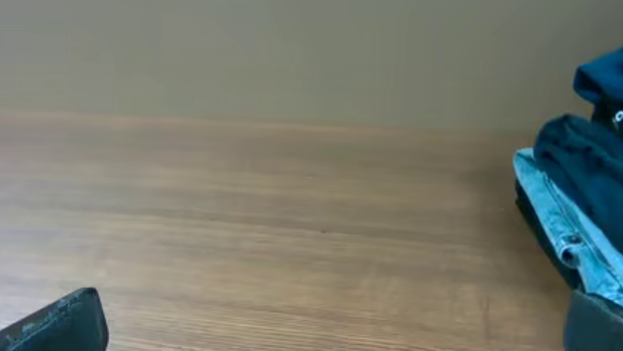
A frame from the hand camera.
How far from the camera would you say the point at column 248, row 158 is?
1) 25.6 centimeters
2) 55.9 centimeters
2
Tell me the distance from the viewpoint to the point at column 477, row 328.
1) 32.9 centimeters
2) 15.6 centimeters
1
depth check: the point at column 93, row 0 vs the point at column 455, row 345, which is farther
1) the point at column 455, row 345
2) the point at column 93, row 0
2
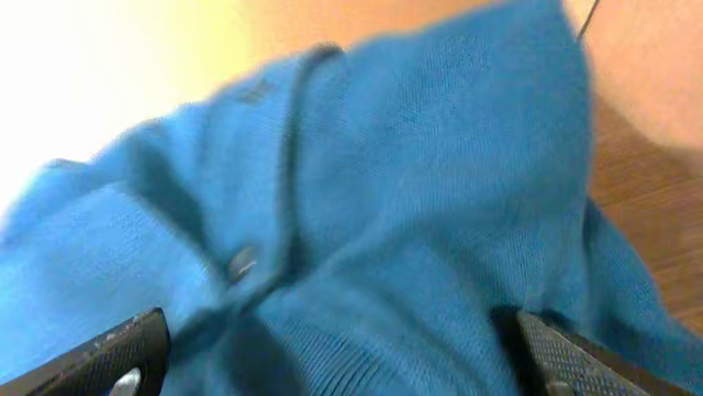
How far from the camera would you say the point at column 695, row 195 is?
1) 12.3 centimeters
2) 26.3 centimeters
2
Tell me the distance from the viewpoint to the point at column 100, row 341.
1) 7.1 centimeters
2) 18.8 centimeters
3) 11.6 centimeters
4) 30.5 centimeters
1
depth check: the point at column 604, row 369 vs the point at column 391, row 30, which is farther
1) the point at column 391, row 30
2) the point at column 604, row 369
1
